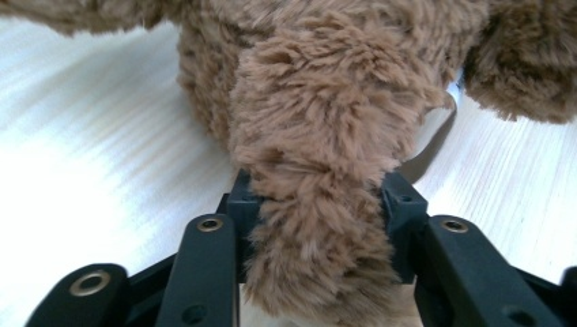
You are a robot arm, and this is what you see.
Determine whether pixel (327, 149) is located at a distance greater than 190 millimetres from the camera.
No.

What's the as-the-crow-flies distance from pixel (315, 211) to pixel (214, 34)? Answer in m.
0.075

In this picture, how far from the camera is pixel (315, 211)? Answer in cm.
7.5

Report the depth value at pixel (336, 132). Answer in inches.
3.1

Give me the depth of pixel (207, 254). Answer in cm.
6.3

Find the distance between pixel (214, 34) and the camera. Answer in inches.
4.2

